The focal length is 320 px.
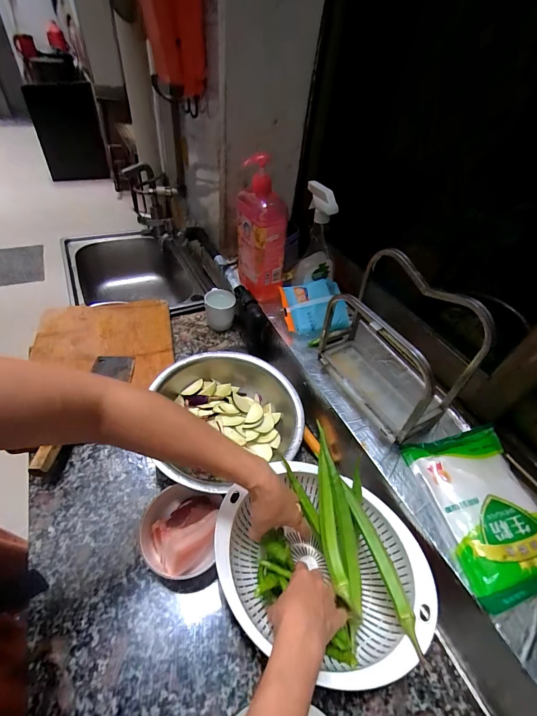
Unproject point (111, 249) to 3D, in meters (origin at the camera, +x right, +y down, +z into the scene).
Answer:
(-0.568, -0.392, 1.153)

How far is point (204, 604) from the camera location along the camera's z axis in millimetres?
567

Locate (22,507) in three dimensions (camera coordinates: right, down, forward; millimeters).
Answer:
(-850, 515, 1103)

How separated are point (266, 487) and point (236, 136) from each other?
923mm

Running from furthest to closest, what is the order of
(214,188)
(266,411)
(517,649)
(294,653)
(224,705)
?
(214,188), (266,411), (224,705), (517,649), (294,653)

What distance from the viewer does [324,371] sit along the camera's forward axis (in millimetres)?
597

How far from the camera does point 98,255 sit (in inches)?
45.85

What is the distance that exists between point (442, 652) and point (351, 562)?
183 millimetres

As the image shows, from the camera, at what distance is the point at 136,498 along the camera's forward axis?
0.528 metres

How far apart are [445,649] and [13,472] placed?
1337 millimetres

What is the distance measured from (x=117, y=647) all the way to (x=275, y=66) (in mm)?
1035

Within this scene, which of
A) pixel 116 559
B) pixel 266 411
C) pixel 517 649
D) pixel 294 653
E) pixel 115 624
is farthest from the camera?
pixel 266 411

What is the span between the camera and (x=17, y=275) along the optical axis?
6.551ft

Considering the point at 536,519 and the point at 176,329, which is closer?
the point at 536,519

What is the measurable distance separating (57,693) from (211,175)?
1.387 meters

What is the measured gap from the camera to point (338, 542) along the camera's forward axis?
0.436 m

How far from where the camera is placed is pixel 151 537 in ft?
1.522

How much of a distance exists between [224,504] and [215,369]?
0.300 metres

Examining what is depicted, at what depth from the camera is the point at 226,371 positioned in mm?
676

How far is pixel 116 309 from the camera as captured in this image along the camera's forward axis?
2.626 ft

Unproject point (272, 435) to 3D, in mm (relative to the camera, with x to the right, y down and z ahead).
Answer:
(8, 146, 601)

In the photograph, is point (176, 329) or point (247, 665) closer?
point (247, 665)

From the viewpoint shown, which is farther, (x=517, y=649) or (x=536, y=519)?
(x=536, y=519)
